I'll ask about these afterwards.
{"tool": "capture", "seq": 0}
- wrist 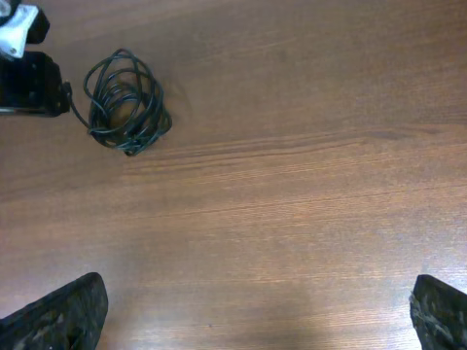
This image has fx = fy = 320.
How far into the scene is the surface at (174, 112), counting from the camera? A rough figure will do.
52cm
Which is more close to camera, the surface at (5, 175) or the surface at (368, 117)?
the surface at (368, 117)
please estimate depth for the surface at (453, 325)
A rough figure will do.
7cm
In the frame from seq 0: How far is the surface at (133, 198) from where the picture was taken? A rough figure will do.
52cm
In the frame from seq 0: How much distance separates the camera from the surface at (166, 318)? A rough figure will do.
47cm
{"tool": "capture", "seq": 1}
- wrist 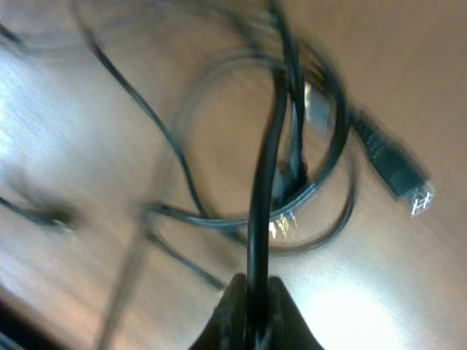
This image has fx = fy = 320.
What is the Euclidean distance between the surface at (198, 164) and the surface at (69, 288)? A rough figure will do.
18cm
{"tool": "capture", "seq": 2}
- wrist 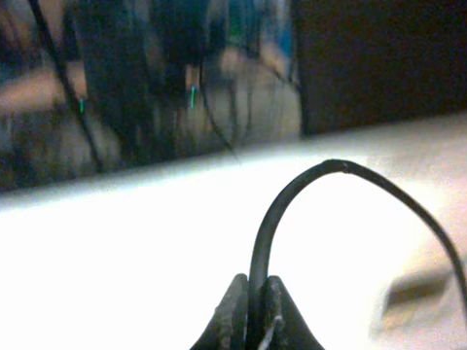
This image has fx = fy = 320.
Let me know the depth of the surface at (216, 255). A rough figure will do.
31cm
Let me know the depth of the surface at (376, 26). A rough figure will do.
29cm
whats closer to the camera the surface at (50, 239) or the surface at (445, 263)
the surface at (50, 239)
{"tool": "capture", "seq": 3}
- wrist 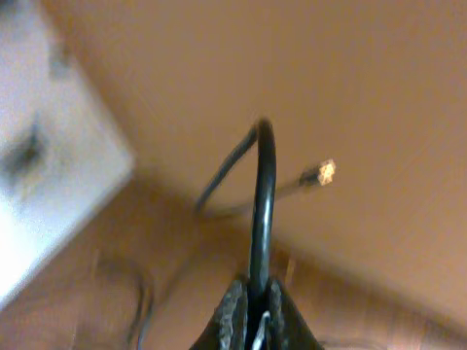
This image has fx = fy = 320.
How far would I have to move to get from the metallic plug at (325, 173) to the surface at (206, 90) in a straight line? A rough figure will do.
20cm
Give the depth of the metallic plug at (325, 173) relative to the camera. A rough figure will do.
42cm
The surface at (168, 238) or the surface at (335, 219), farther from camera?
the surface at (168, 238)
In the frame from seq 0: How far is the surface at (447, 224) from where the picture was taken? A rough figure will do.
39cm
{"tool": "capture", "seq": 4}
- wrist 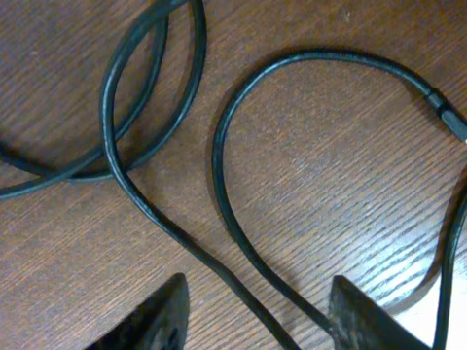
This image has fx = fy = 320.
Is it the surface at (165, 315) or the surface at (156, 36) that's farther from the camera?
the surface at (156, 36)
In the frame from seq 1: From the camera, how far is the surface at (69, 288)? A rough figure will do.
32cm
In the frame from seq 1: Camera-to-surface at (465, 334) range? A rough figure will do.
25cm
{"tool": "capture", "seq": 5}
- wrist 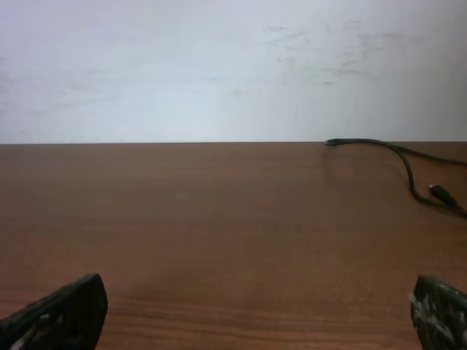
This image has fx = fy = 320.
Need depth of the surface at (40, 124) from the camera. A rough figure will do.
69cm
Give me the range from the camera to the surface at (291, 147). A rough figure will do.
59cm
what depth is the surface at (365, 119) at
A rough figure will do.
58cm
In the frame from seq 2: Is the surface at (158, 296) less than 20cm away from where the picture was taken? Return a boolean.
false
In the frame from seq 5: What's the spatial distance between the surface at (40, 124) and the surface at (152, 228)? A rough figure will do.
44cm
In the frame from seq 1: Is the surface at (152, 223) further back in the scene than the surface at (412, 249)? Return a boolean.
true
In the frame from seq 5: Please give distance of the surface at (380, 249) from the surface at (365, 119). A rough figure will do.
32cm
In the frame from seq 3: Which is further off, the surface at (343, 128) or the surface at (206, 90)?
the surface at (206, 90)
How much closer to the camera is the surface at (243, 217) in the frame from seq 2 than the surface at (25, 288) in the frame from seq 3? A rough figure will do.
37cm
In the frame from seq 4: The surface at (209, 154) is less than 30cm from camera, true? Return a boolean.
true
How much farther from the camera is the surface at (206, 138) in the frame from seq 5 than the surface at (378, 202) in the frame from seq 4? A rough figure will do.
49cm
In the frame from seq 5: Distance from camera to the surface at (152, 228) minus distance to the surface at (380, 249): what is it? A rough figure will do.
7cm
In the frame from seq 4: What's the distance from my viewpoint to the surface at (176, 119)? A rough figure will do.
16cm
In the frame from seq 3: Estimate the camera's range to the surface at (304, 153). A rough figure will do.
41cm
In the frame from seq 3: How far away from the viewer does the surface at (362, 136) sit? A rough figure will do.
33cm
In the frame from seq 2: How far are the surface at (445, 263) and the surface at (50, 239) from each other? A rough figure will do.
42cm
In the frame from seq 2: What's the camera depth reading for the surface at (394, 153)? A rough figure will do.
31cm
